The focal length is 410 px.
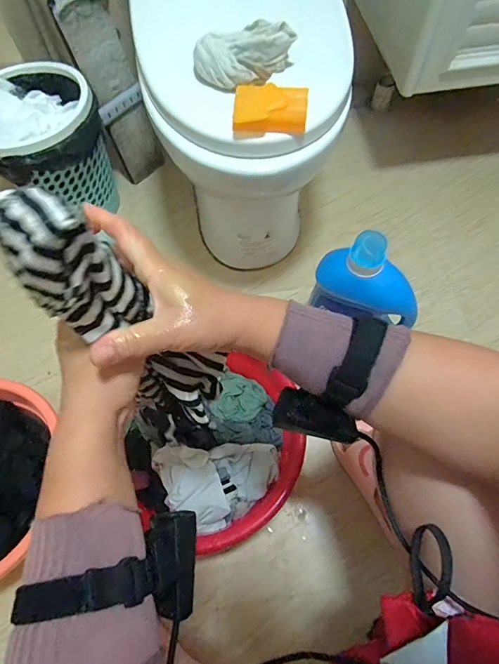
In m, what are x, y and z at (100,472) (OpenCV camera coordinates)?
(-0.102, 0.096, 0.280)

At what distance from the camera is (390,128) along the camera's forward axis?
1.213 meters

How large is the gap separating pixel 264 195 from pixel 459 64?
0.465 m

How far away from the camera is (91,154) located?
0.875m

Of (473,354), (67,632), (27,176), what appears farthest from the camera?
(27,176)

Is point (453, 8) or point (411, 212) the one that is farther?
point (411, 212)

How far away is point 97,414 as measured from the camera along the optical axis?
292mm

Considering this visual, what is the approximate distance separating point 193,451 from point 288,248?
549mm

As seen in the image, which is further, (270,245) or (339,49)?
(270,245)

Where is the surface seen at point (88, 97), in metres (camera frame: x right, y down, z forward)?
(-0.318, -0.464, 0.812)

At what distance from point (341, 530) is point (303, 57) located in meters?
0.914

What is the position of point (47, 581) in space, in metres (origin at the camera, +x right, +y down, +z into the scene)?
(-0.119, 0.148, 0.242)

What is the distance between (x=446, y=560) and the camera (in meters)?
0.330

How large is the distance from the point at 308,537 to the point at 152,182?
2.996ft

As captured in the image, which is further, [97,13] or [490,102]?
[490,102]

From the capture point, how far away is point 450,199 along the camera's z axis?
1.093 metres

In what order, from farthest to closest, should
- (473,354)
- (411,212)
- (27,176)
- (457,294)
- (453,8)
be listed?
(411,212) > (457,294) > (27,176) > (453,8) > (473,354)

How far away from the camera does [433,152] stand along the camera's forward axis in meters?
1.210

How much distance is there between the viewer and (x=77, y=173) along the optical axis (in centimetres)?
87.8

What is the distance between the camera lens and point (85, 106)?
803mm

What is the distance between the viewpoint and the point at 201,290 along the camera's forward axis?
1.015ft

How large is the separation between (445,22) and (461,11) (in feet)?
0.096

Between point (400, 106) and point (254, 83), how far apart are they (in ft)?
2.466
